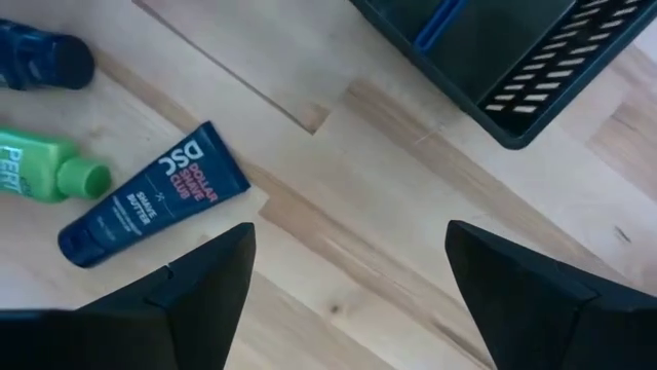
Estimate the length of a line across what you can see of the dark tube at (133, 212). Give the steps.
Actual span ≈ 10.6 cm
Opposite edges: (64, 255), (230, 154)
Span in pixels = √((230 − 64)² + (255 − 154)²) = 194 px
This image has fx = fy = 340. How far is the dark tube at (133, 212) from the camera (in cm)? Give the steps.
Depth = focal length × actual span / span in pixels = 340 × 10.6 / 194 = 18.6 cm
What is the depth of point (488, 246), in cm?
8.4
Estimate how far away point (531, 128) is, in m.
0.14
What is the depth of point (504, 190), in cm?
19.5
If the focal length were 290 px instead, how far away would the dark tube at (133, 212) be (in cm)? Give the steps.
Depth = focal length × actual span / span in pixels = 290 × 10.6 / 194 = 15.8 cm
